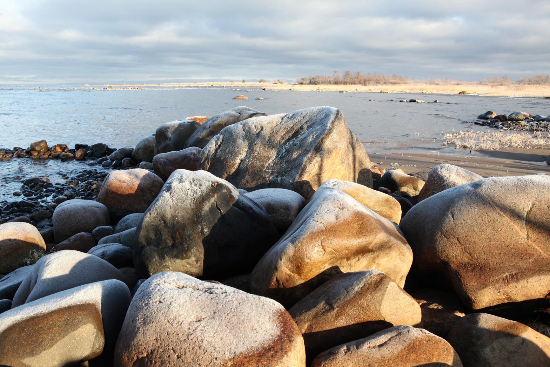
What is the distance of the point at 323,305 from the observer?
299 centimetres

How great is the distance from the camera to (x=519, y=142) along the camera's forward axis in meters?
13.9

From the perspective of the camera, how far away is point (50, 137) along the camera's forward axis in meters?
18.4

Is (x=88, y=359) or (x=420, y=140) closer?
(x=88, y=359)

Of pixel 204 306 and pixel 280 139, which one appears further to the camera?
pixel 280 139

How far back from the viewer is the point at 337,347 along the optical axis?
2.61 m

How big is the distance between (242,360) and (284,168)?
4684 mm

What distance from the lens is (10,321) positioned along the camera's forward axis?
8.97 ft

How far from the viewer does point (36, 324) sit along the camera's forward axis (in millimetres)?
2730

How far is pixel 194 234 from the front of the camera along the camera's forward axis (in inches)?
166

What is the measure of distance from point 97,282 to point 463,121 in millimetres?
26048

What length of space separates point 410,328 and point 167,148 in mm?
10301

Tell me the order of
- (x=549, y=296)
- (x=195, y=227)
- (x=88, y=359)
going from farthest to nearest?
(x=195, y=227) → (x=549, y=296) → (x=88, y=359)

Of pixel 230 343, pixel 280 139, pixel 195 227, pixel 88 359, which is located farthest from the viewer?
pixel 280 139

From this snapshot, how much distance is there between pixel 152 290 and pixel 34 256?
13.0ft

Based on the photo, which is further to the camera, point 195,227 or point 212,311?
point 195,227

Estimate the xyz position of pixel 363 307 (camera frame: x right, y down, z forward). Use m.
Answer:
(0.67, 0.94, 2.90)

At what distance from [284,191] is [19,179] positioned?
983 centimetres

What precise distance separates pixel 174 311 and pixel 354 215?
184 cm

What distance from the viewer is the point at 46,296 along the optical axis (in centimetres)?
312

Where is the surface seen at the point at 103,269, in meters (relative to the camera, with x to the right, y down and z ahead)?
(-1.79, 0.90, 3.96)

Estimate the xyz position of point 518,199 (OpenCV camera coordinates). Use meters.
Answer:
(2.29, 0.15, 3.60)

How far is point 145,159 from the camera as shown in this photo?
13.3 metres
